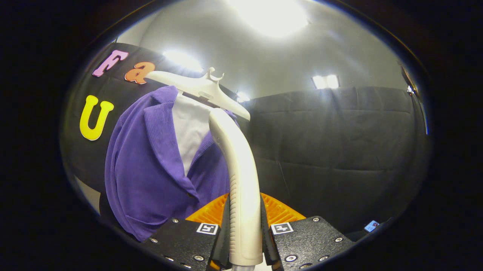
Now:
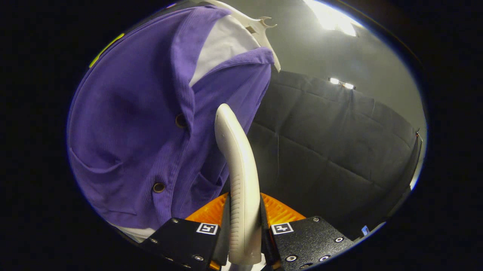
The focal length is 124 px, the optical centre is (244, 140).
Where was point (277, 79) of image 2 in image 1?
[261, 109]
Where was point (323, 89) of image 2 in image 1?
[305, 100]
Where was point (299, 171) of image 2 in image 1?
[308, 185]
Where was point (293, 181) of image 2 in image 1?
[305, 195]
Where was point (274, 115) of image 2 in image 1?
[270, 144]
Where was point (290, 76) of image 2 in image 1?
[271, 100]
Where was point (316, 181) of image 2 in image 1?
[326, 189]
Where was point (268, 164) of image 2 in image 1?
[280, 186]
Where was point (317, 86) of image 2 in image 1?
[298, 100]
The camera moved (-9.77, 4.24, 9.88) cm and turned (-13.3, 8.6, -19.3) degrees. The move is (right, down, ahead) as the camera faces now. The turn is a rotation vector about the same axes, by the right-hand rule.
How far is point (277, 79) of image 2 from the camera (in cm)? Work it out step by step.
Same point in image 1: (261, 109)
Lens distortion: too large to triangulate
Depth ≈ 69.2 cm
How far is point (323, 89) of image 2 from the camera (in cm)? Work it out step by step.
Same point in image 1: (305, 100)
Lens distortion: too large to triangulate
Depth ≈ 53.3 cm
